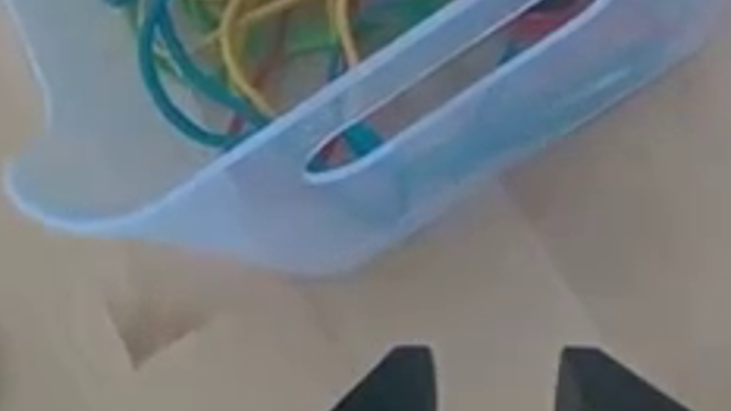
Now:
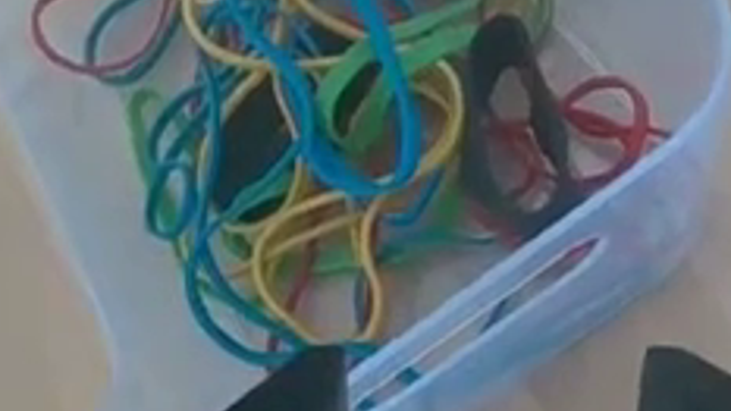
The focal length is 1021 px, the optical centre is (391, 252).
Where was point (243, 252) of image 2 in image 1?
[207, 24]
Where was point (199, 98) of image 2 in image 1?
out of view
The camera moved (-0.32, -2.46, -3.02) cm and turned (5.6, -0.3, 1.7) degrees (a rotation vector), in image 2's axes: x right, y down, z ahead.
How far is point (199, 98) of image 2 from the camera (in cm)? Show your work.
Match in image 1: out of view, so can't triangulate
Depth by eye ≈ 28.3 cm
